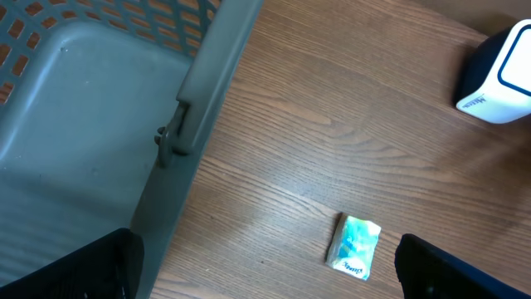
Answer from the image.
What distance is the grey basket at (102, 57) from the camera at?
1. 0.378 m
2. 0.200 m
1
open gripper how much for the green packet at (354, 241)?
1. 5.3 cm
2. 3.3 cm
1
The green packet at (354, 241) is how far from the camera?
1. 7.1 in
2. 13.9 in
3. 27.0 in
2
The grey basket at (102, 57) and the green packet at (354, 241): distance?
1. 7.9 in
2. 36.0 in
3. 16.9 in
3
